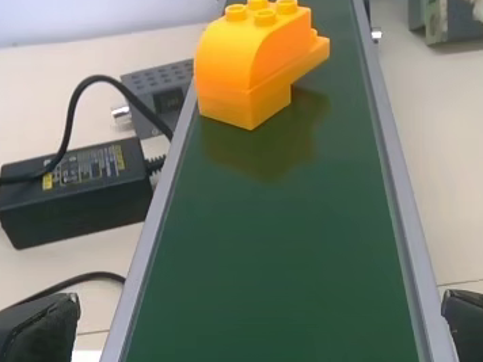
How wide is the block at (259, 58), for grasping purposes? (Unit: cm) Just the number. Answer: 6.5
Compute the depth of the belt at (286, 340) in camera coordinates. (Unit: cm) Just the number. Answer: 14.8
